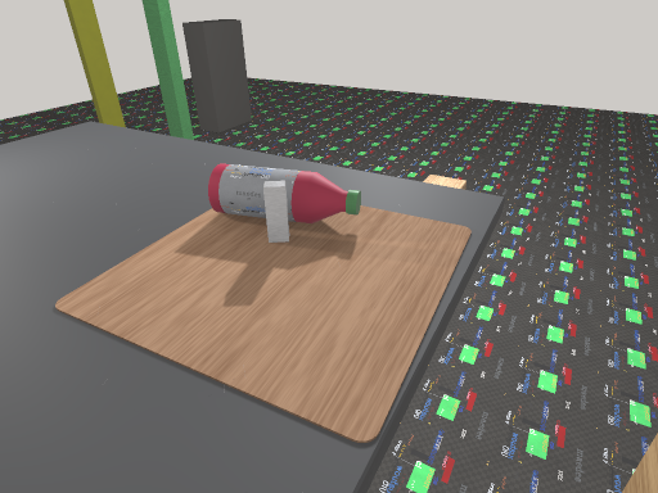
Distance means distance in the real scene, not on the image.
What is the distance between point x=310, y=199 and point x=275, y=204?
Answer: 46 millimetres
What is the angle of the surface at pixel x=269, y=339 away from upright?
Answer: 90°
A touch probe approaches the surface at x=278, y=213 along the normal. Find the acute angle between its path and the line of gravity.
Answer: 90°
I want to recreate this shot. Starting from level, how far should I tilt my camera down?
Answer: 31°
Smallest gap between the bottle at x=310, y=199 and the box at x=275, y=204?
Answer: 9 millimetres
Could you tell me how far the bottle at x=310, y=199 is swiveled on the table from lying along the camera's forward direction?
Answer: 73°
